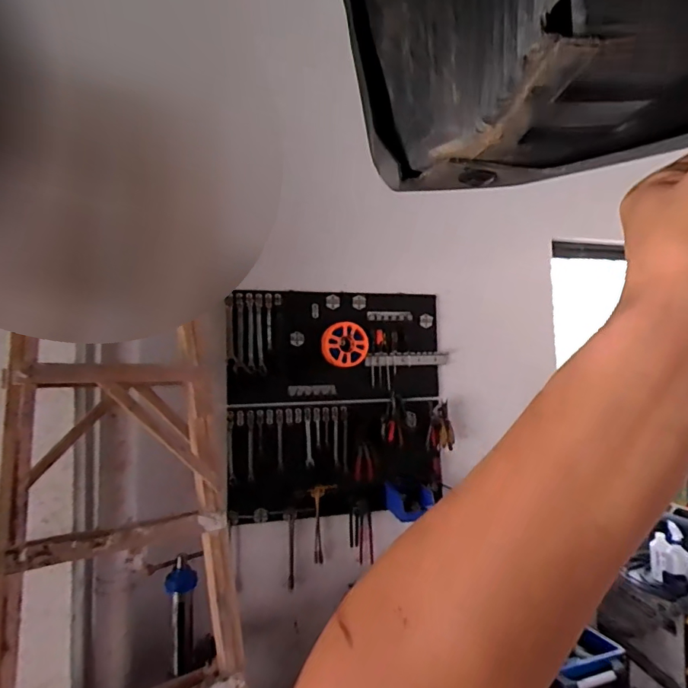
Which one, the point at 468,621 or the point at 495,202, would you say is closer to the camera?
the point at 468,621

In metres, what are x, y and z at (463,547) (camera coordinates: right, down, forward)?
(0.048, 0.082, 0.199)

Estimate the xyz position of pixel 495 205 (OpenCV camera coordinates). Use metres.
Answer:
(0.679, -0.621, 2.201)

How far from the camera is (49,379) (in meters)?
1.132

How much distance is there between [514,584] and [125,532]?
3.955ft

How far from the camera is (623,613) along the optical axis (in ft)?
5.773

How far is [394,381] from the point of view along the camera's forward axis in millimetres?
2010

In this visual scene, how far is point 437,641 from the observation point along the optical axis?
0.191 meters

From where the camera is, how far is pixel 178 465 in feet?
5.110

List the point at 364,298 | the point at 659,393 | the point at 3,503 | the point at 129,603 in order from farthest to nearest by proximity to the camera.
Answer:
the point at 364,298, the point at 129,603, the point at 3,503, the point at 659,393

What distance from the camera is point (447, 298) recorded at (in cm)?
231.4

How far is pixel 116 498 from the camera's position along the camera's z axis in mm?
1441

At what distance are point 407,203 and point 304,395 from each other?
90.8cm

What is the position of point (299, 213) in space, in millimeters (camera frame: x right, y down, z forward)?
(-161, -472, 1783)

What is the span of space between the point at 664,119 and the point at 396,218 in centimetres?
189.8

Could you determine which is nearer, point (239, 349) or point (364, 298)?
point (239, 349)

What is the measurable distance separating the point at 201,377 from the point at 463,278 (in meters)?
1.392

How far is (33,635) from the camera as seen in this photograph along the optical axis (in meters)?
1.251

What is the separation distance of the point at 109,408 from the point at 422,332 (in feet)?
4.079

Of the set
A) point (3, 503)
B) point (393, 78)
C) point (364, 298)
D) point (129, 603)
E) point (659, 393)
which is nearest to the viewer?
point (659, 393)

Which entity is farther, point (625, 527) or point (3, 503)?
point (3, 503)

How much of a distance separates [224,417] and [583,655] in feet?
4.698

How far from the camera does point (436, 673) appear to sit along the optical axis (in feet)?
0.620
